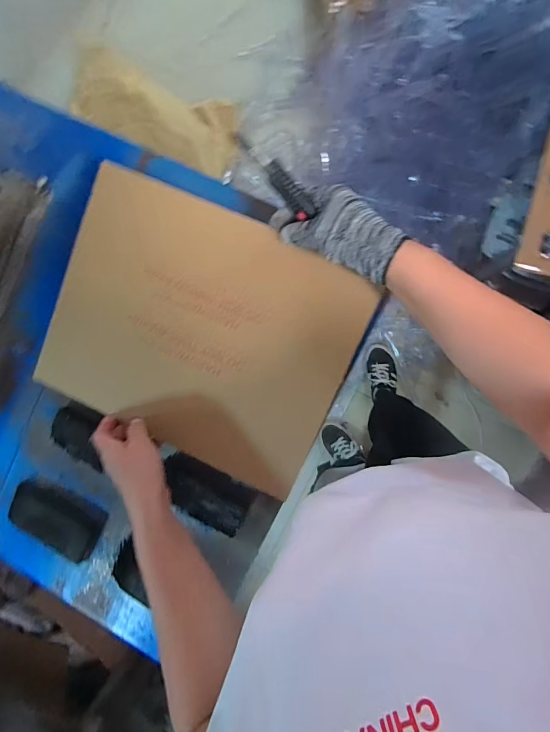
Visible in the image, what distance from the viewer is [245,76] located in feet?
5.16

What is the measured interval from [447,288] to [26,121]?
0.69m

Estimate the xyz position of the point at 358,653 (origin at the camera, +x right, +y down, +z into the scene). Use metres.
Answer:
(0.050, 0.172, 0.220)

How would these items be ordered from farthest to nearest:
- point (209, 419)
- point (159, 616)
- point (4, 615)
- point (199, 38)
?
1. point (199, 38)
2. point (4, 615)
3. point (209, 419)
4. point (159, 616)

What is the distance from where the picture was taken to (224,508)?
1.713ft

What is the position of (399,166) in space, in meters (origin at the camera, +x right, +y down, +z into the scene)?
(0.414, -0.660, 1.221)

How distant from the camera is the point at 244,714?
24.1cm

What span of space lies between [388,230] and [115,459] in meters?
0.39

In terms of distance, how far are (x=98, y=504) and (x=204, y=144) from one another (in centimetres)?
151.7

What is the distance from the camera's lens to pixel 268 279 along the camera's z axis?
18.08 inches

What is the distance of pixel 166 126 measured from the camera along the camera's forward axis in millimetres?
1495

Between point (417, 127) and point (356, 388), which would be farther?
point (356, 388)

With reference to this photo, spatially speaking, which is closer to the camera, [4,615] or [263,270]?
[263,270]

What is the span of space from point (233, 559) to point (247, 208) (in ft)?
1.69

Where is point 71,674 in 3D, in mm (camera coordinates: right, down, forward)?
(-832, 1263, 1507)

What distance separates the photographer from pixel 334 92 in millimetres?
1213

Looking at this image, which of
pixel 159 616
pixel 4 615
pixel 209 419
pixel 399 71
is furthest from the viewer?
pixel 4 615

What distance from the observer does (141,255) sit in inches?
18.67

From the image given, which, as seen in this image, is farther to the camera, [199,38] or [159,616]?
[199,38]

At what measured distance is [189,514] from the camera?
0.54m

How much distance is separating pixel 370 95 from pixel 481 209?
50.7cm

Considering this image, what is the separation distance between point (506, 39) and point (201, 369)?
1.35 m

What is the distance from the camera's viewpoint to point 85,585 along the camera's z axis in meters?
0.59
